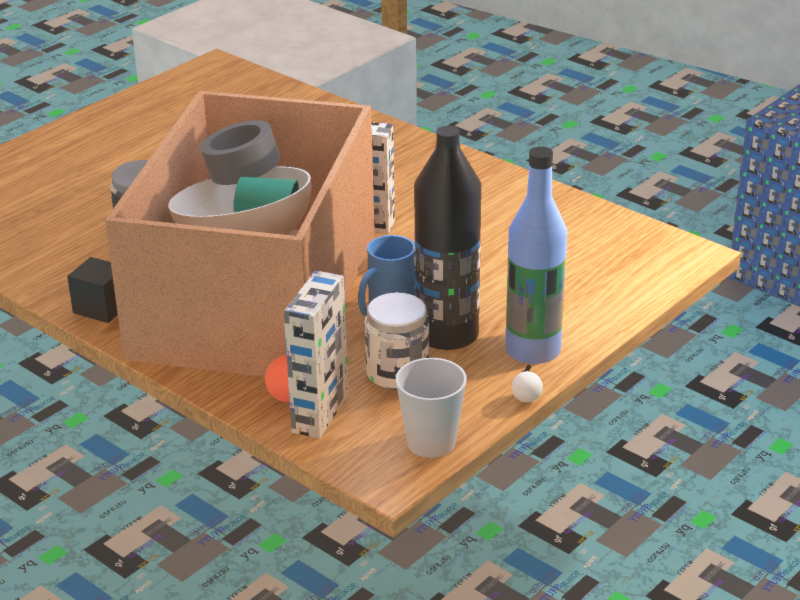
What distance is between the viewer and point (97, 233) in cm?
241.7

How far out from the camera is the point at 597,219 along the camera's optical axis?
2.432m

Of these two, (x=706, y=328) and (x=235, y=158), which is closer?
(x=235, y=158)

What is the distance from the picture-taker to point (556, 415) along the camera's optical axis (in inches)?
132.46

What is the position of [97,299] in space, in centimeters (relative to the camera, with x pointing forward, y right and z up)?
(219.8, -42.1, 0.1)

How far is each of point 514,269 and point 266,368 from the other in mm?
353

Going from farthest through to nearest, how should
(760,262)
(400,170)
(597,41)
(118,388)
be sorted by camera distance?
(597,41) > (760,262) > (118,388) > (400,170)

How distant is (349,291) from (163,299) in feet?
1.024

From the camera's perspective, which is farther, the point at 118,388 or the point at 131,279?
the point at 118,388

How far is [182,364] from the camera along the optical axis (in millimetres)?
2121

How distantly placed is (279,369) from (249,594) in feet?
3.356

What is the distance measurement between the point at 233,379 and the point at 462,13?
3245 millimetres

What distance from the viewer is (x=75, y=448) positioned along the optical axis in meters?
3.293

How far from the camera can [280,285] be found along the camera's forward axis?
201.4 cm

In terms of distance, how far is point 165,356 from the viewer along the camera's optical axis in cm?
212.0

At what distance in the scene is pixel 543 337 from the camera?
2096mm

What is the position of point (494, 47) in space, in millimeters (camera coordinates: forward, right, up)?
(4921, 294, 787)
